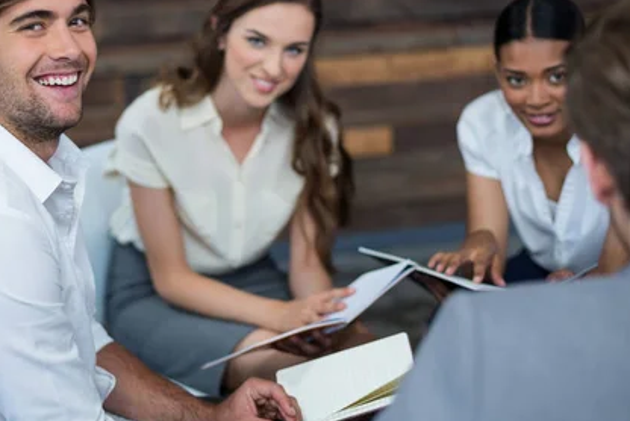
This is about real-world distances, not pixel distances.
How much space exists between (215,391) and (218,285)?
0.26m

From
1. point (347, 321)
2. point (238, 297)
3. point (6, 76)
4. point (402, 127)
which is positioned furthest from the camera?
point (402, 127)

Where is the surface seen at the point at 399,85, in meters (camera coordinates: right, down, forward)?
(0.33, -0.50, 4.13)

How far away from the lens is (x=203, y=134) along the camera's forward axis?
2546 millimetres

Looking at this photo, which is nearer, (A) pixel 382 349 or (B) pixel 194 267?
(A) pixel 382 349

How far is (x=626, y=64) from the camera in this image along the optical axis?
98 cm

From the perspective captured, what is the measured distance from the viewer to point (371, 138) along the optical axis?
416cm

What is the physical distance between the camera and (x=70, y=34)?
1.73 m

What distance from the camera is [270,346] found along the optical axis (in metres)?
2.32

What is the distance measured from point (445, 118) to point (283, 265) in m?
0.90

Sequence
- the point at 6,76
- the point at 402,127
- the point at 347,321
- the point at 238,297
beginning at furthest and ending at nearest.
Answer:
the point at 402,127 → the point at 238,297 → the point at 347,321 → the point at 6,76

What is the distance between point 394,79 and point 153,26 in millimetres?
971

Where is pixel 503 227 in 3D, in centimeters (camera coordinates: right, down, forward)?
(45, 4, 253)

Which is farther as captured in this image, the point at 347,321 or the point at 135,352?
the point at 135,352

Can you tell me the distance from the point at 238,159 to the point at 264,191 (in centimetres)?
10

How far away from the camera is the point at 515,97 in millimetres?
2368

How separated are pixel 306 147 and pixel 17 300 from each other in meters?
1.23

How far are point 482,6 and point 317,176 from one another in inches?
70.8

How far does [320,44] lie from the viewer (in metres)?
3.97

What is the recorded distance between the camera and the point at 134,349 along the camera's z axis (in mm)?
2471

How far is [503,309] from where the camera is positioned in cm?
94

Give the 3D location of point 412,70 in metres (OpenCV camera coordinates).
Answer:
(0.39, -0.56, 4.13)

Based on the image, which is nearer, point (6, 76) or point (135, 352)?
point (6, 76)
